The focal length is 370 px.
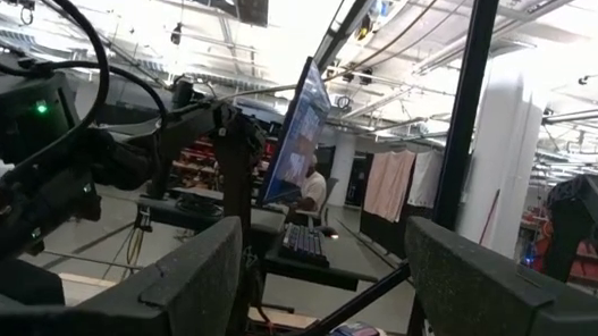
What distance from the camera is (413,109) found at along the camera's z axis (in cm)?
544.5

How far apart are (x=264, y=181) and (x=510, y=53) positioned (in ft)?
13.990

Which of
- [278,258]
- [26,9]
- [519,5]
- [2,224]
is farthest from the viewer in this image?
[26,9]

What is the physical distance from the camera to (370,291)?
2.326 feet

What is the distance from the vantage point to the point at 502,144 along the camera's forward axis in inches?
164.08

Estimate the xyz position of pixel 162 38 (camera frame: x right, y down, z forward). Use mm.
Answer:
(-1928, -1837, 5134)

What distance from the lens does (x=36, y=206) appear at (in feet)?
0.939

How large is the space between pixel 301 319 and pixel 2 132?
69.2 centimetres

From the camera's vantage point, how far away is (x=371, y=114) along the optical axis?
5.566 m

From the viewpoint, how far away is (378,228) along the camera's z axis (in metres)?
5.954

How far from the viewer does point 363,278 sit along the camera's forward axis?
111.5cm

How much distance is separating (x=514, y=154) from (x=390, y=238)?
86.20 inches

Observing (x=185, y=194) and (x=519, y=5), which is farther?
(x=519, y=5)

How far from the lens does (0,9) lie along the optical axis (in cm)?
455.2

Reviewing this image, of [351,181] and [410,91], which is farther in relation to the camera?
[351,181]

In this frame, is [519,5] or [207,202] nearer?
[207,202]

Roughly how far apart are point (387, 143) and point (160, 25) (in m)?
3.743

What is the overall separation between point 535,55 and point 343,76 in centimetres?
234.4

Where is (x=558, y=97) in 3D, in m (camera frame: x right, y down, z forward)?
(3.348, -0.915, 4.763)

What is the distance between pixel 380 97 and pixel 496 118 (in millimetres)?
1663

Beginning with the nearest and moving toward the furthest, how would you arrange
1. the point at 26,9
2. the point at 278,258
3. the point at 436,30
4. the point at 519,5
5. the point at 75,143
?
the point at 75,143 → the point at 278,258 → the point at 519,5 → the point at 436,30 → the point at 26,9

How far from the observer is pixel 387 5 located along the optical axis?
12.367ft

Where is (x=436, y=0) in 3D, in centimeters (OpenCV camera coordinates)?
(132.4, -161.7, 355.6)
